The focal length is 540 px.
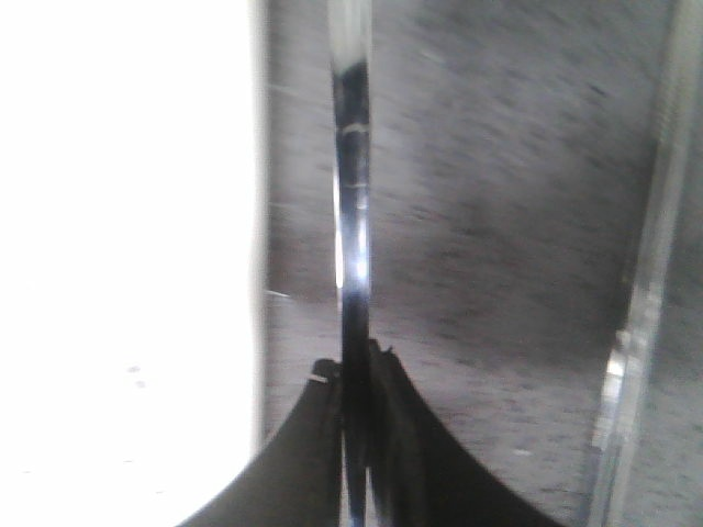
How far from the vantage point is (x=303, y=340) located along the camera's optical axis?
17.7cm

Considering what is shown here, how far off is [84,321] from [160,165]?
0.059 metres

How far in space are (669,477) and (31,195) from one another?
228 mm

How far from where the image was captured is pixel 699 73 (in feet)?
0.516

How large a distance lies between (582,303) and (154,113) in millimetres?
145

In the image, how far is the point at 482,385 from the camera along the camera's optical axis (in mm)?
180

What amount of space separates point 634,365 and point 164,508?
0.167 m

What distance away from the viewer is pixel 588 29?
6.15 inches

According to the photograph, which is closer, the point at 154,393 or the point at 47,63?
the point at 47,63

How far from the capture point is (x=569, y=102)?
16.1 centimetres

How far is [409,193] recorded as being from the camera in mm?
168

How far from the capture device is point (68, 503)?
19.4 cm

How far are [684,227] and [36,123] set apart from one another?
20.0 cm

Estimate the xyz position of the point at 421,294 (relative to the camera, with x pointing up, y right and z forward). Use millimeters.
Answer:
(-14, 24, 174)

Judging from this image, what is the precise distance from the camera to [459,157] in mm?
165

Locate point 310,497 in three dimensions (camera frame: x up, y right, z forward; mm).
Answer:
(-30, -5, 67)

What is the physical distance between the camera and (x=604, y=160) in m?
0.164

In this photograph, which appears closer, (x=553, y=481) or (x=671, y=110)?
(x=671, y=110)

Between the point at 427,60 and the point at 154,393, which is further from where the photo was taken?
the point at 154,393

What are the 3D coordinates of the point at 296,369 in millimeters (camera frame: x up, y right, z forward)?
(-39, -17, 179)

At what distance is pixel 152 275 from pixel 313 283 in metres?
0.052
